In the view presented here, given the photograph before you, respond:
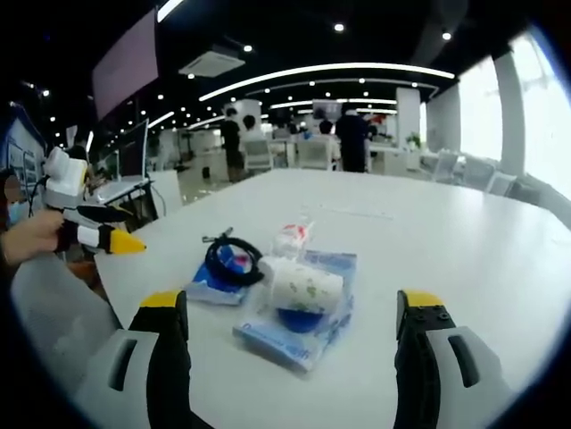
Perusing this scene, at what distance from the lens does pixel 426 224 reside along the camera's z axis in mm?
436

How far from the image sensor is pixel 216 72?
2.708 metres

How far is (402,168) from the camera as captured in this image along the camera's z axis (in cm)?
263.6

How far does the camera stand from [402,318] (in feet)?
0.244

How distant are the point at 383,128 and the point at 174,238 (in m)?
6.235

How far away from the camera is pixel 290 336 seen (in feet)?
0.647

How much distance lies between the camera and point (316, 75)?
4.143m

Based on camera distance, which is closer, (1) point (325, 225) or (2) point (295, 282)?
(2) point (295, 282)

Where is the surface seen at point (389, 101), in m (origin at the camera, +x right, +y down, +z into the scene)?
(3.111, -3.419, 4.635)

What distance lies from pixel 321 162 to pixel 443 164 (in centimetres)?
172.6

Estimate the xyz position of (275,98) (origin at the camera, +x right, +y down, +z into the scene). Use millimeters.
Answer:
(-473, -3501, 5204)

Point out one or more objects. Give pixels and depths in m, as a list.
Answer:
- blue packet (299, 320): 0.217 m
- paper roll (302, 284): 0.204 m
- small bottle (293, 238): 0.344 m

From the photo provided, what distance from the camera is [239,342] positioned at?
0.191 m

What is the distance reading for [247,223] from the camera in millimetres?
517

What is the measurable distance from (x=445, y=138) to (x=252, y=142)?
4743 millimetres

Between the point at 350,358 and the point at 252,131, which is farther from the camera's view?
the point at 252,131

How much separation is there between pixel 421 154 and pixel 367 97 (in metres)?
3.606

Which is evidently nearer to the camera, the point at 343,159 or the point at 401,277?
the point at 401,277
